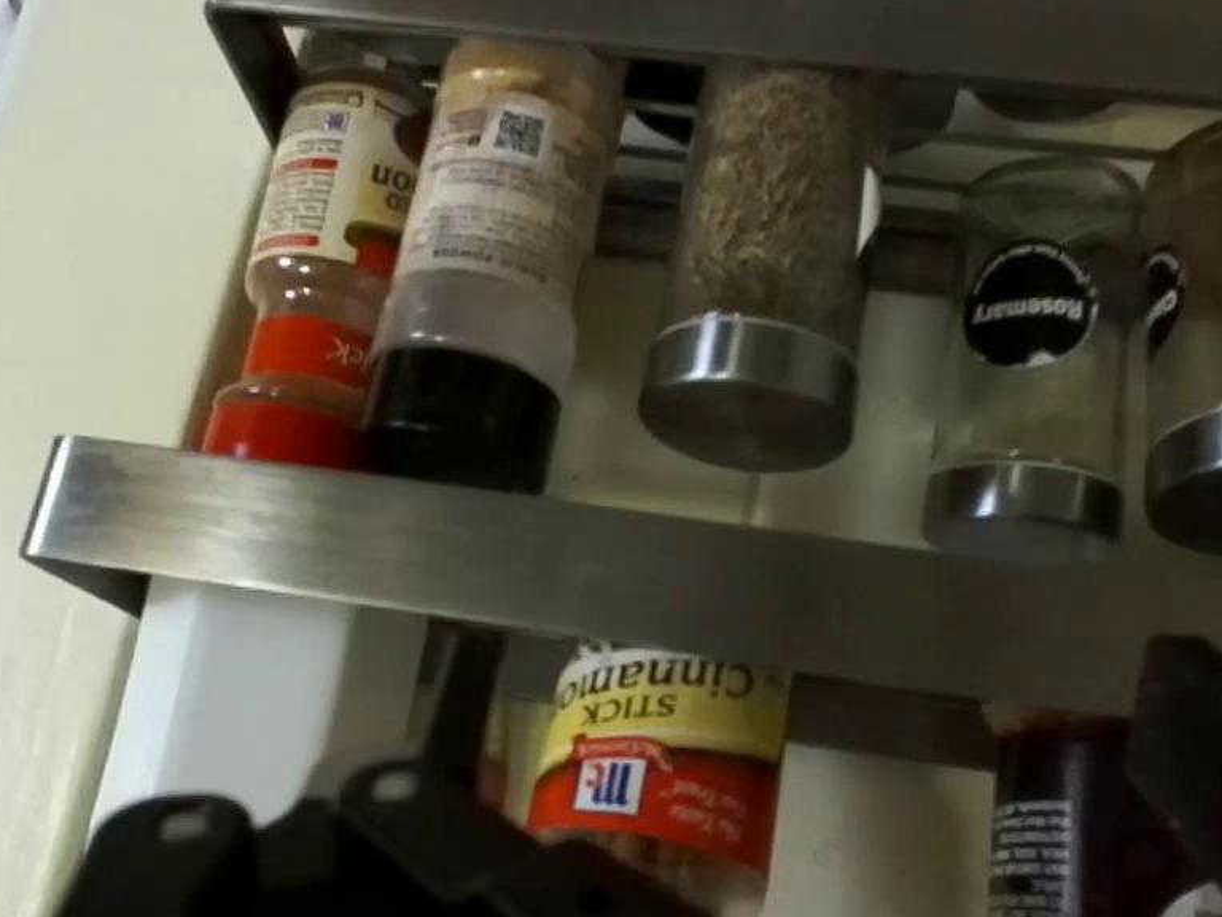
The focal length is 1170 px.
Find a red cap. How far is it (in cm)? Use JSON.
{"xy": [258, 430], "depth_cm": 25.8}
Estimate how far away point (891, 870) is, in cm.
27.9
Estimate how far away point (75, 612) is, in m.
0.277
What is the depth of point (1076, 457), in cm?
25.8
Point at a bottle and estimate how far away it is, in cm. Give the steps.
Position in the image: (498, 242)
Endpoints: (403, 245), (576, 278)
Apparent span = sqrt((576 - 403)**2 + (278 - 245)**2) = 176 px
True span ~ 3.8 cm
Distance = focal length * true span / apparent span = 1170 * 3.8 / 176 = 25.3 cm
